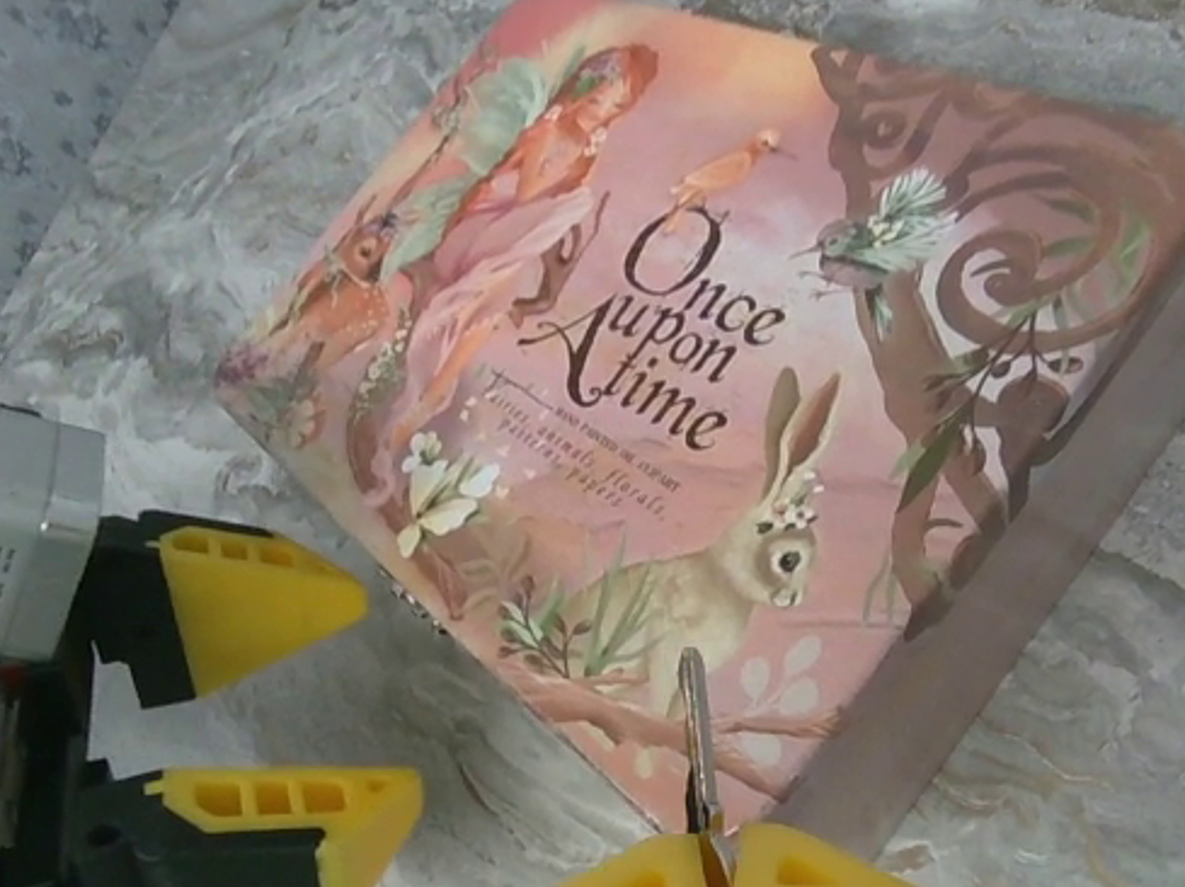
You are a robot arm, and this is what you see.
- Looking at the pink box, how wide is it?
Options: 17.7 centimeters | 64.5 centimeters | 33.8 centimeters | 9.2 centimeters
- 17.7 centimeters
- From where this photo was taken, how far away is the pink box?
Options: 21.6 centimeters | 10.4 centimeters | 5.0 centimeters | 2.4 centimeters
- 21.6 centimeters
